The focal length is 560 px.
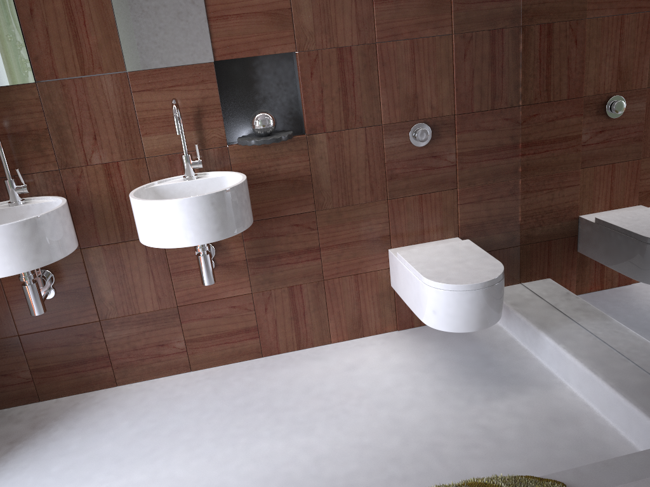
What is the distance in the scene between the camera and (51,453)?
2045mm

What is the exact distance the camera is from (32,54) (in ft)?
6.48

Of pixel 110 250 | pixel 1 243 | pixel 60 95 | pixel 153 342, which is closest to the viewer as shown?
pixel 1 243

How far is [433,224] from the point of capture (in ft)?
8.16

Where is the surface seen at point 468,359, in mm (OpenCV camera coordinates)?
(593, 480, 2331)

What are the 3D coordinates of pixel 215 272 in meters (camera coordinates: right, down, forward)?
(-0.46, 0.12, 2.36)

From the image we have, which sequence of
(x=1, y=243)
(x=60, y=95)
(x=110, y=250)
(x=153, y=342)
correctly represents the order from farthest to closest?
(x=153, y=342)
(x=110, y=250)
(x=60, y=95)
(x=1, y=243)

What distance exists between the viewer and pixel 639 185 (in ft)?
5.86

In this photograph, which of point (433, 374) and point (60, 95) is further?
point (433, 374)

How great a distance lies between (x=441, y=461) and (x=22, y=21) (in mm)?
2038

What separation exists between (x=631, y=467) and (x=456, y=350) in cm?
132

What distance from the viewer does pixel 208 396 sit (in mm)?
2283

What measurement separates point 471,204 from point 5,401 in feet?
7.06

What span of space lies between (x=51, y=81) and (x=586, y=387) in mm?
2189

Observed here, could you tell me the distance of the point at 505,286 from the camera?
2.65 meters

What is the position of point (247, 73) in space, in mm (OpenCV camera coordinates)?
(-309, -682, 2252)

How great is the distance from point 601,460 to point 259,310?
1.39m

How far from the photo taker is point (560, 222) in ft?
7.37

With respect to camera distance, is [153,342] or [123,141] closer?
[123,141]

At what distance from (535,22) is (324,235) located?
1.18m

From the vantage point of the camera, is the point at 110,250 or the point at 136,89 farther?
the point at 110,250

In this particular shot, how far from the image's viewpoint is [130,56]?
6.69 ft

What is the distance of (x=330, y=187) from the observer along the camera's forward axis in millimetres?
2343
